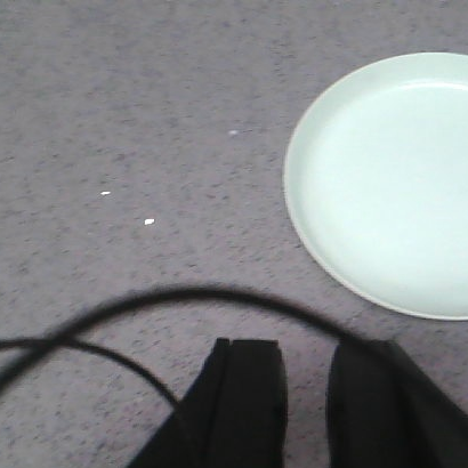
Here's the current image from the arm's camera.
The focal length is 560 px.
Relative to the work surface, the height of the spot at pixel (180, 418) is 21.7 centimeters.
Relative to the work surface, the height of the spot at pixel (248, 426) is 21.8 centimeters.
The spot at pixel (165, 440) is 22.2 centimeters above the work surface.
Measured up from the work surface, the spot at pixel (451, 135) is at 0.0 centimeters.
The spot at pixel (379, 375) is 20.1 centimeters above the work surface.
